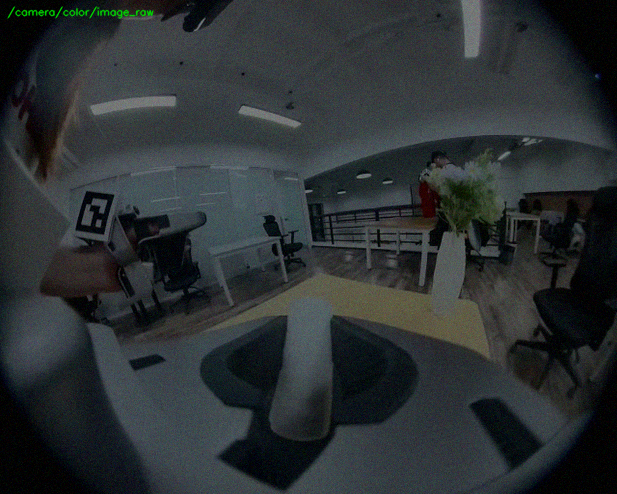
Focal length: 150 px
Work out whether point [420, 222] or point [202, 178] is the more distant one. Point [202, 178] is the farther one.
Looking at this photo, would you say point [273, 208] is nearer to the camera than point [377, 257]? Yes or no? No.
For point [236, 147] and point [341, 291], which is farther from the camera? Looks like point [236, 147].
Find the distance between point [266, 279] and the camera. Looks like 243 centimeters.
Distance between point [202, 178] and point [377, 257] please Best guess: 372 centimeters.
